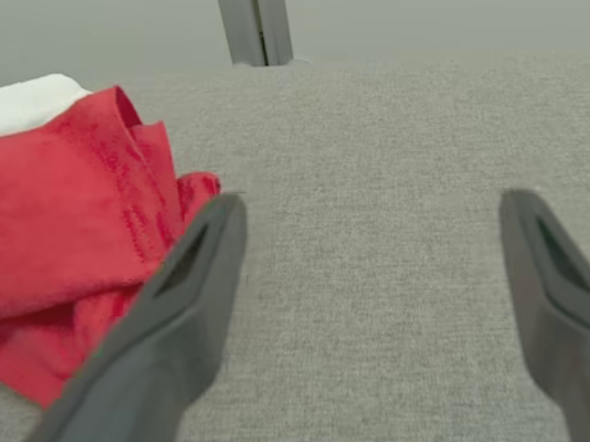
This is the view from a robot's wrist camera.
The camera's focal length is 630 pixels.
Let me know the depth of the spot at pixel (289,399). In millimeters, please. 212 mm
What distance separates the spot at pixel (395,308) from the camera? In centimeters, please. 23.4 cm
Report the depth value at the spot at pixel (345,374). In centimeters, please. 21.6 cm
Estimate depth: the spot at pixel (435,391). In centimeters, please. 20.5 cm
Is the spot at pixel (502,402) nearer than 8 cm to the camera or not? no
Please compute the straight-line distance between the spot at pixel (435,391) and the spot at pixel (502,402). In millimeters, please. 21 mm
